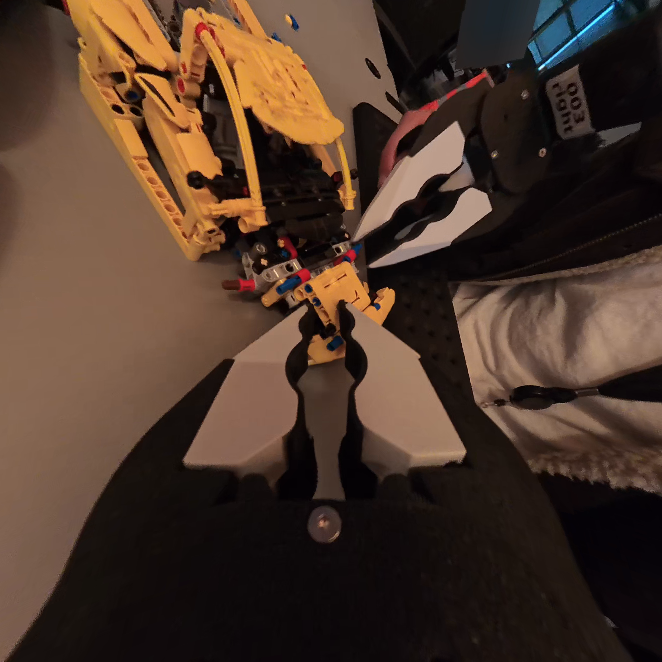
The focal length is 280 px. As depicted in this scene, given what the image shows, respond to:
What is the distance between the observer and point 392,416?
74 millimetres

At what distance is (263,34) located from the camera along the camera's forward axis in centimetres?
17.5

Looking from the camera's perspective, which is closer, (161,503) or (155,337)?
(161,503)

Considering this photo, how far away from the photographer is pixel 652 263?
0.730 feet

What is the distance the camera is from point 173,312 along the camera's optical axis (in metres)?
0.14

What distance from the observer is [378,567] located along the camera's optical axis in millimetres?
45

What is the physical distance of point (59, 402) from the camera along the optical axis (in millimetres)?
100

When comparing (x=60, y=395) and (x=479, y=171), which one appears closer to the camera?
(x=60, y=395)

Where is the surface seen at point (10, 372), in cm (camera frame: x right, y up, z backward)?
(-11.0, -1.4, -9.5)

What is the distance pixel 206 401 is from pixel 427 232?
0.18m

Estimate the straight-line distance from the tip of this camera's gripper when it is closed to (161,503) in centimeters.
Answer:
11.4

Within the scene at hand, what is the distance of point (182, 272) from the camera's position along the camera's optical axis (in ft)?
0.47

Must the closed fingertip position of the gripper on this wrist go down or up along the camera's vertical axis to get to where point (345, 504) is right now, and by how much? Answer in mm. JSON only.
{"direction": "down", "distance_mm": 47}

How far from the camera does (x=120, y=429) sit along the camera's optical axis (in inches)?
4.26

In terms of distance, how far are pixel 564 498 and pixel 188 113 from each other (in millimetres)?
374

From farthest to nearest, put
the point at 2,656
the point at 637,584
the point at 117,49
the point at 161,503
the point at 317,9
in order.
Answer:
1. the point at 317,9
2. the point at 637,584
3. the point at 117,49
4. the point at 2,656
5. the point at 161,503

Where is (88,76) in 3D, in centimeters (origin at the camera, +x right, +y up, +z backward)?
(-11.4, 12.0, -13.1)

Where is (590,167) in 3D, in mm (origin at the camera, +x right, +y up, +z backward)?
(232, 147, -248)

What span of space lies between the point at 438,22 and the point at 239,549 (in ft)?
4.26

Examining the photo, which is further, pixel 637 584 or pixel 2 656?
pixel 637 584

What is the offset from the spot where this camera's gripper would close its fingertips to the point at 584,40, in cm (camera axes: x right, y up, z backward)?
(359.3, 409.6, -378.2)

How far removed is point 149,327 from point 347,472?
0.13 metres

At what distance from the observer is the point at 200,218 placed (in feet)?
0.42

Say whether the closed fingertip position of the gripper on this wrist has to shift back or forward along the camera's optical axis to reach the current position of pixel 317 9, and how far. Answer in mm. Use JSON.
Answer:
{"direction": "forward", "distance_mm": 229}

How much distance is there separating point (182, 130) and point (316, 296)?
0.10 meters

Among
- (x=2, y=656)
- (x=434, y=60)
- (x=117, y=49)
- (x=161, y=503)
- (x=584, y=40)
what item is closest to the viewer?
(x=161, y=503)

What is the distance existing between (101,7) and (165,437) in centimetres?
18.0
